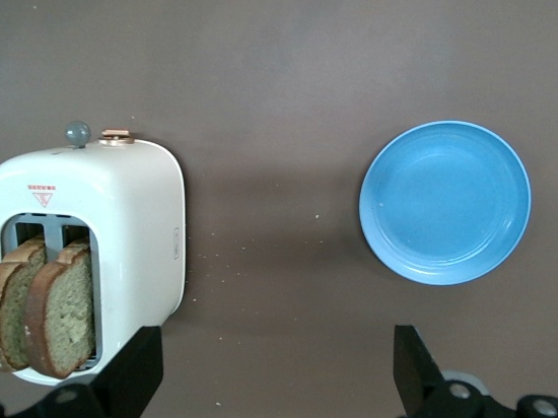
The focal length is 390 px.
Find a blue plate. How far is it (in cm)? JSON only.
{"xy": [446, 192], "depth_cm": 47.7}
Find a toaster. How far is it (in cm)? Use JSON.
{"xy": [113, 189], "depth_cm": 33.8}
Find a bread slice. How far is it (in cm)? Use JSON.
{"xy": [7, 280], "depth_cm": 31.0}
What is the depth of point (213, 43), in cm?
46.3
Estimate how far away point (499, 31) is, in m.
0.448
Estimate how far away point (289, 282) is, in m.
0.511
